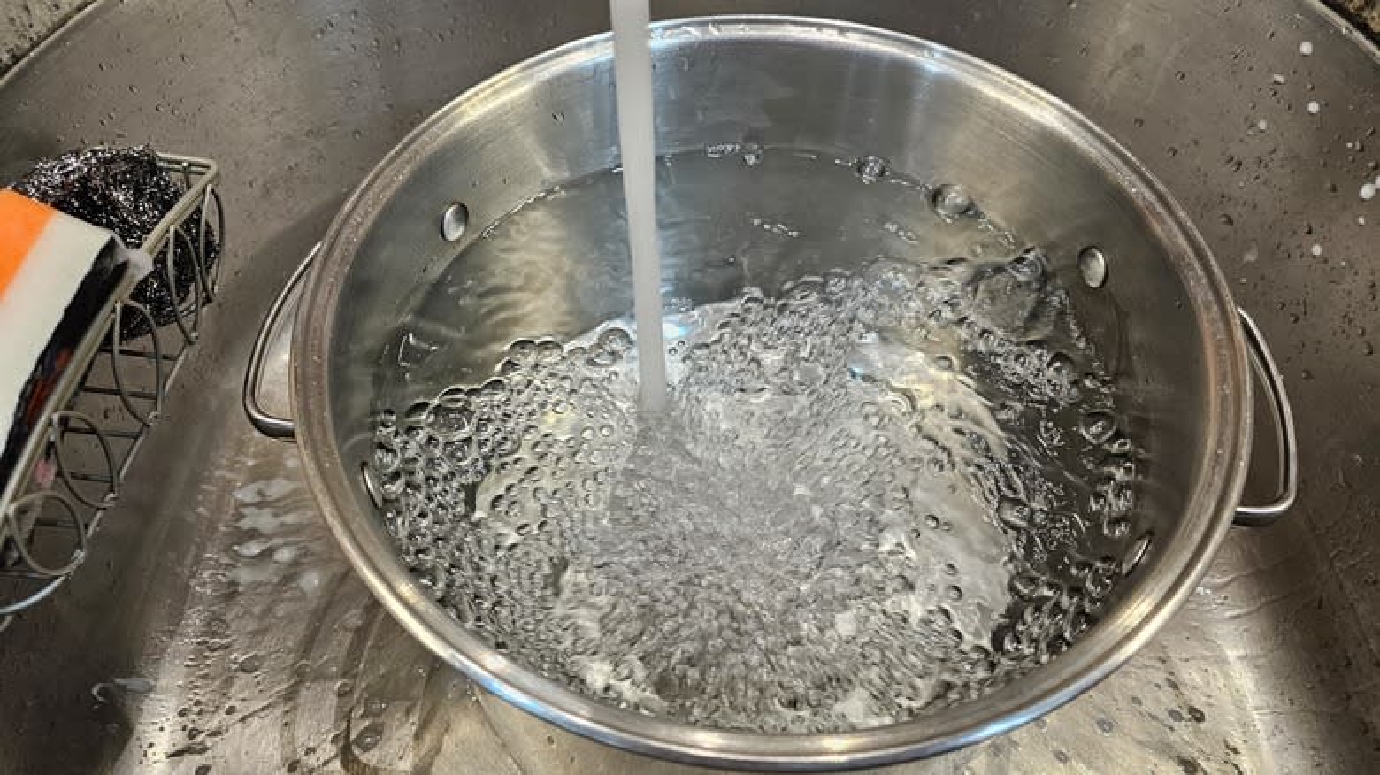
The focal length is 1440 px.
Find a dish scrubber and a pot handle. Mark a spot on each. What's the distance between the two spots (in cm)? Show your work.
Dish scrubber: pixel (126, 214), depth ≈ 38.8 cm
Pot handle: pixel (1281, 430), depth ≈ 40.2 cm
Offset across the image ≈ 32.2 cm
Depth offset = 40.2 − 38.8 = 1.4 cm
Distance = √(offset across the image² + depth offset²) = √(32.2² + 1.4²) = 32.2 cm
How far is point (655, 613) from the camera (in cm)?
42.5
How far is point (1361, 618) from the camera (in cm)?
46.5
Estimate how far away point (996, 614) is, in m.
0.421
